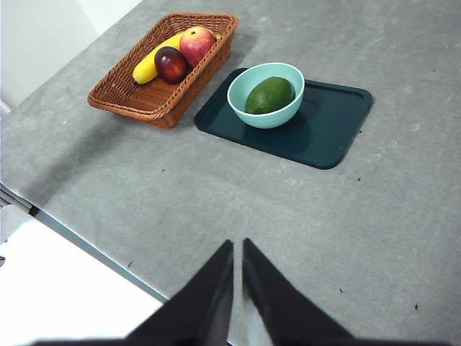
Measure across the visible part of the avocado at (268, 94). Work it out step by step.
True span: about 7.2 cm
Edges: (246, 102), (292, 87)
Apparent span = sqrt((292 - 246)^2 + (102 - 87)^2) = 48 px
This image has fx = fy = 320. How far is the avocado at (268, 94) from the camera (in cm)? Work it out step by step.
Depth = focal length * true span / apparent span = 320 * 7.2 / 48 = 48.0 cm
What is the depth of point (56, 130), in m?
0.66
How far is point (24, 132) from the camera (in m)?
0.69
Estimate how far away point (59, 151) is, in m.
0.62
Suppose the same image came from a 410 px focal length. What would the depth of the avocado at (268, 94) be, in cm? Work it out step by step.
Depth = focal length * true span / apparent span = 410 * 7.2 / 48 = 61.5 cm
